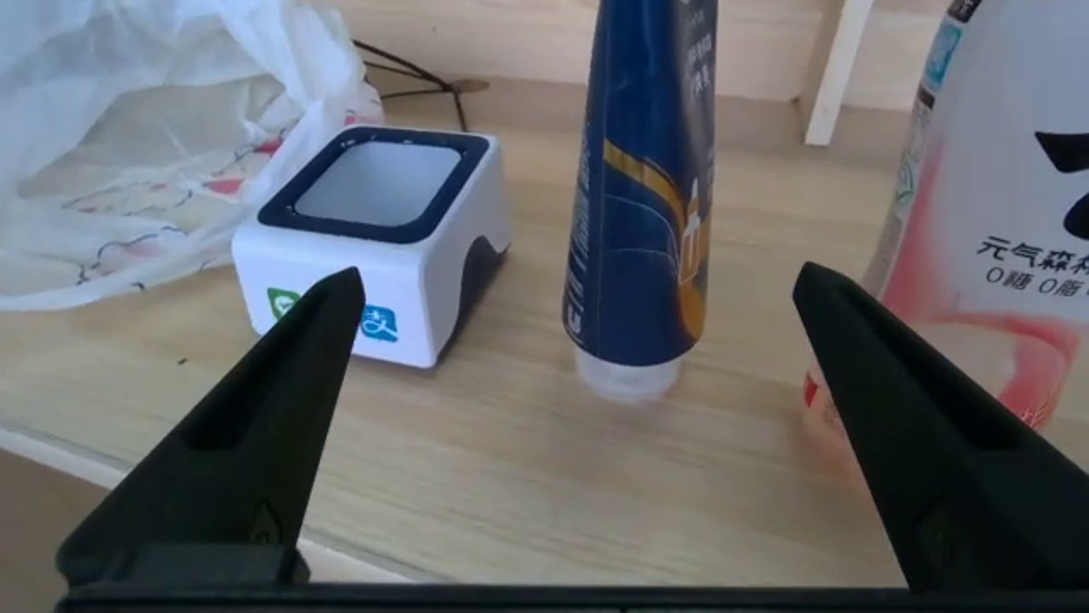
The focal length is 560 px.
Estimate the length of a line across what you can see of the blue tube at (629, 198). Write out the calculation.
Physical size ≈ 4.5 cm
Edges: (576, 195), (712, 203)
Size in pixels = √((712 − 576)² + (203 − 195)²) = 136 px
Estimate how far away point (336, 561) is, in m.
0.188
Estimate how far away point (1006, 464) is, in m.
0.073
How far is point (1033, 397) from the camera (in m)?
0.151
